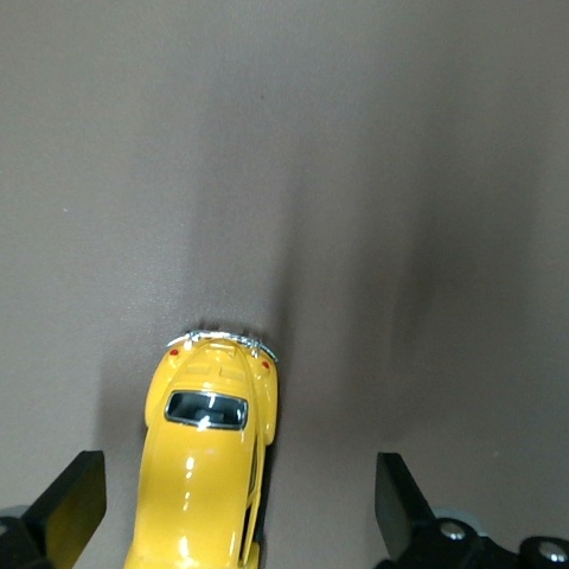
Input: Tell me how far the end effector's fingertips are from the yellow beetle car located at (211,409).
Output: 0.033 metres
